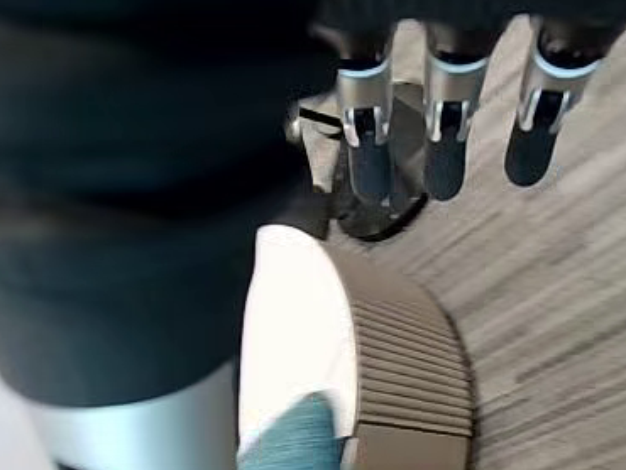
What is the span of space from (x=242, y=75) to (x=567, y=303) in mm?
719

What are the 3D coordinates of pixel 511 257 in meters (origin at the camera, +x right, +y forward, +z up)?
(0.287, 0.756, -0.033)

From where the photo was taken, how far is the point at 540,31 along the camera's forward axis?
0.294 feet

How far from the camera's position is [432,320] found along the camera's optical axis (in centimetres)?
80.1

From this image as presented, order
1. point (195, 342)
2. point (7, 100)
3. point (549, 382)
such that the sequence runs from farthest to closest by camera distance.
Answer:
point (549, 382) → point (195, 342) → point (7, 100)

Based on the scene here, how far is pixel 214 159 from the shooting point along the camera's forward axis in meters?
0.053

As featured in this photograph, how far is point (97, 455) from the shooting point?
7.8 cm

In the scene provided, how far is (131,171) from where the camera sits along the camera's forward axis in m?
0.050

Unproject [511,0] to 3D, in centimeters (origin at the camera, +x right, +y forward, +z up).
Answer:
(2.4, 6.7, 2.8)

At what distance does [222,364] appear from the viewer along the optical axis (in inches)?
3.28

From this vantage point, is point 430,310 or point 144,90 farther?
point 430,310

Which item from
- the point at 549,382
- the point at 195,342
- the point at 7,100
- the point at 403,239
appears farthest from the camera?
the point at 403,239

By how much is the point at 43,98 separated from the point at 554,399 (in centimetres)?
72.1

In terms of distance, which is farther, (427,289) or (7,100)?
(427,289)

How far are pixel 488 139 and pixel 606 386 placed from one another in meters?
0.420

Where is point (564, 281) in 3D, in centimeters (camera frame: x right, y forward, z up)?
(33.4, 69.0, -6.2)

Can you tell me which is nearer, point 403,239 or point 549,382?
point 549,382

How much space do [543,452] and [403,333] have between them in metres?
0.237

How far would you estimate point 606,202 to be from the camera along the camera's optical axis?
0.685 m

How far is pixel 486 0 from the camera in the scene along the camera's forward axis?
66 mm

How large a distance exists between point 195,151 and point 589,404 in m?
0.698

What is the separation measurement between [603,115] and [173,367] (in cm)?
79.3

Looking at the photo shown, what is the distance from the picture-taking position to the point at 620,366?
1.993 feet
